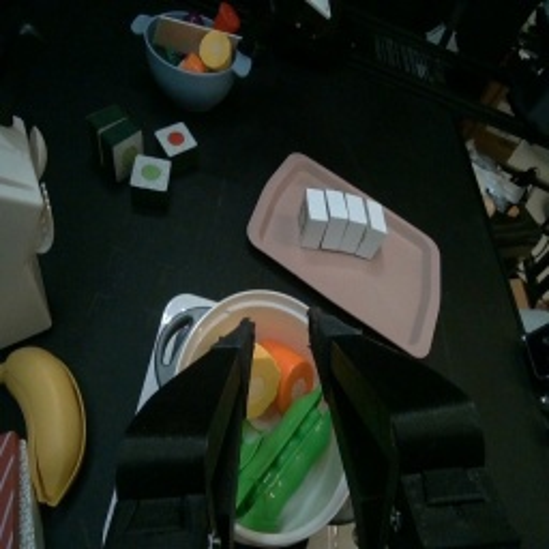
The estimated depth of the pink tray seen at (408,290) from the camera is 15 inches.
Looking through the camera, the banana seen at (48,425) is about 9 inches away.
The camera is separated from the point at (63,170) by 14 inches.
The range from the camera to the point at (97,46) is 18 inches.
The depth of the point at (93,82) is 17 inches.
